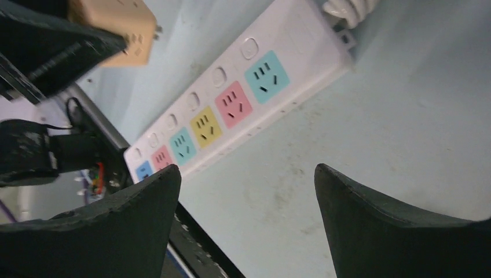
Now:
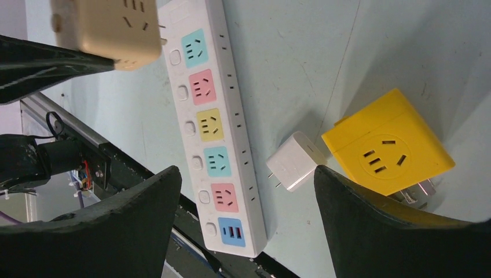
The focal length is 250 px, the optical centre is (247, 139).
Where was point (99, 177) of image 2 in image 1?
[114, 187]
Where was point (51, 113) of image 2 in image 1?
[72, 99]
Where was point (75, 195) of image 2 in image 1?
[81, 193]
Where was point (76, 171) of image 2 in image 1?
[87, 171]
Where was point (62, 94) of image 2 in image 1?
[89, 80]
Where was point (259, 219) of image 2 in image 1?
out of view
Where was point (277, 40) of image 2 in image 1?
[413, 107]
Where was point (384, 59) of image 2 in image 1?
out of view
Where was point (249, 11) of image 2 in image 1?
[377, 57]
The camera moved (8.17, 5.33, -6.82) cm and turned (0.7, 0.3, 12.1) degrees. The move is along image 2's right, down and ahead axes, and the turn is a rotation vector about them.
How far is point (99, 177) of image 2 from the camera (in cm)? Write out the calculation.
Match in image 1: (114, 187)
Lens distortion: small
Without the rotation = (114, 187) rotated by (-0.7, -0.3, -12.1) degrees = (125, 217)
Shift in y = 217 - 177 = 40 px
Pixels from centre = 217 - 139 = 78 px
Depth = (focal length · move down - pixels from centre · move ahead) / shift = (250 · 5.33 - 78 · (-6.82)) / 40 = (1332.5 - (-531.96)) / 40 = 1864.46 / 40 = 46.6 cm
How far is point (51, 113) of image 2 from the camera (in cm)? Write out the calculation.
Match in image 1: (72, 99)
Lens distortion: small
Without the rotation = (72, 99) rotated by (-0.7, -0.3, -12.1) degrees = (66, 140)
Shift in y = 140 - 113 = 27 px
Pixels from centre = 140 - 139 = 1 px
Depth = (focal length · move down - pixels from centre · move ahead) / shift = (250 · 5.33 - 1 · (-6.82)) / 27 = (1332.5 - (-6.82)) / 27 = 1339.32 / 27 = 49.6 cm
